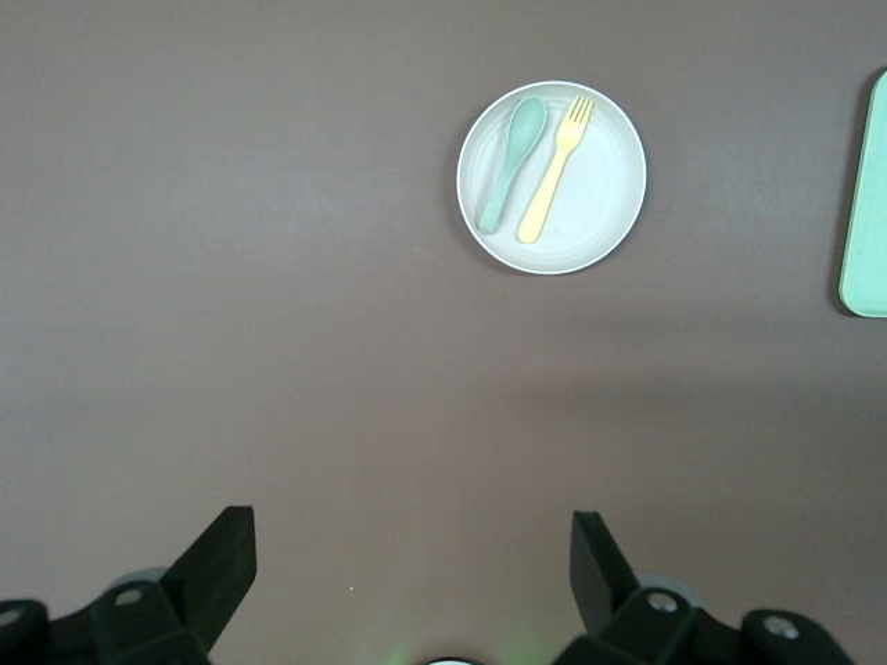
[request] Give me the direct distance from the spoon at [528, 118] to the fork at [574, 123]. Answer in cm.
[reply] The distance is about 5.0 cm.
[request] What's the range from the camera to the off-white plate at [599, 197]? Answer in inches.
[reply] About 23.1 in.
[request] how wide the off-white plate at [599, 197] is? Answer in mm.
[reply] I'd put it at 200 mm.
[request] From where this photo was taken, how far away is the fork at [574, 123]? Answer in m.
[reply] Around 0.570 m.
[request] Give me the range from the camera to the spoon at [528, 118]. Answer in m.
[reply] Its depth is about 0.565 m.
